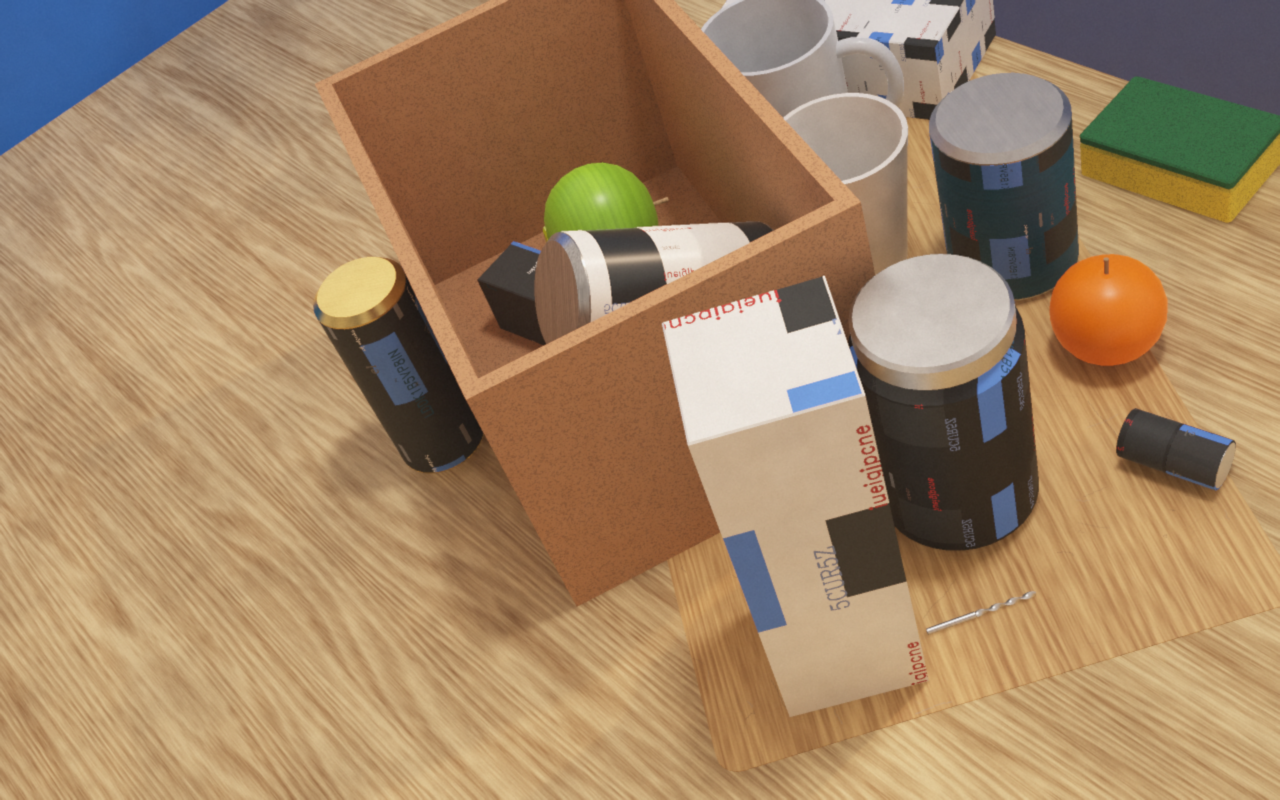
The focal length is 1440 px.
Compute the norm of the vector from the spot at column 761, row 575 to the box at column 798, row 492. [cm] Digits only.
5.3
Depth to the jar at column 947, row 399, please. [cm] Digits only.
63.3
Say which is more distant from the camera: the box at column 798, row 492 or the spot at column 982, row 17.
spot at column 982, row 17
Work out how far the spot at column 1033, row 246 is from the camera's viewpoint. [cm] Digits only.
78.6
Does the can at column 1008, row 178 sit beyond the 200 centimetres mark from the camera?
nope
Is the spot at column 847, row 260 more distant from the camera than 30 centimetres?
yep
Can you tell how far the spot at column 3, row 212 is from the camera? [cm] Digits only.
116.9
